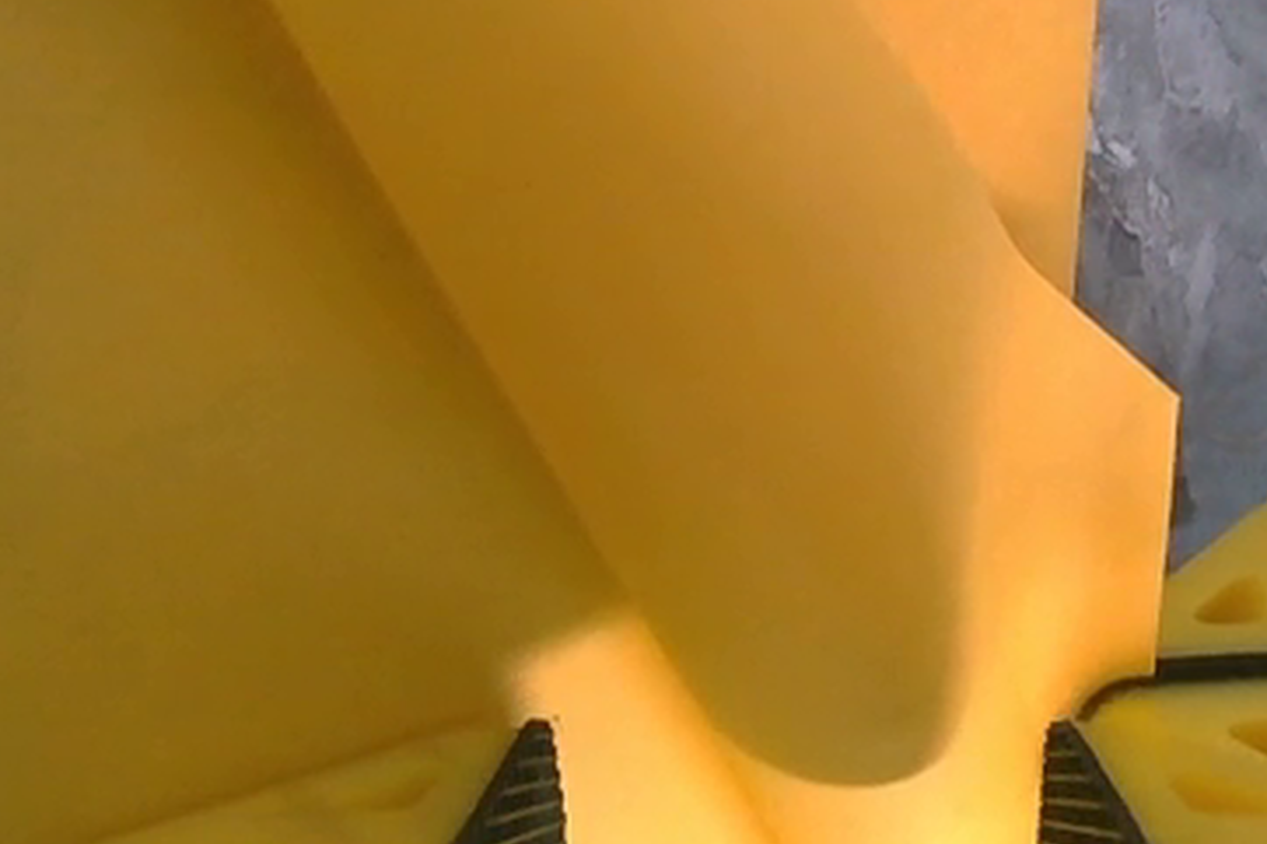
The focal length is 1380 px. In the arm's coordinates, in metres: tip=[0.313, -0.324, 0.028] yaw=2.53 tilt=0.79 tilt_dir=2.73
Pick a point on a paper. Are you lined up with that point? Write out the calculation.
Paper: pixel (127, 499)
Spot straight below the gripper: (740, 760)
Offset right in the picture ~ -0.035 m
Offset up in the picture ~ 0.031 m
Picture right, in the arm's axes = (cos(yaw), sin(yaw)) = (cos(2.53), sin(2.53)) = (-0.819, 0.574)
Picture up, in the arm's axes = (-sin(yaw), cos(yaw)) = (-0.574, -0.819)
Move = offset right * picture right + offset up * picture up = -0.035 * (-0.819, 0.574) + 0.031 * (-0.574, -0.819) = (0.011, -0.045) m
Goal = tip + move = (0.313, -0.324) + (0.011, -0.045) = (0.324, -0.369) m
Length of the move = sqrt(0.011**2 + (-0.045)**2) = 0.046 m
Lined up (within 0.02 m)? 0.046 >= 0.02, so no
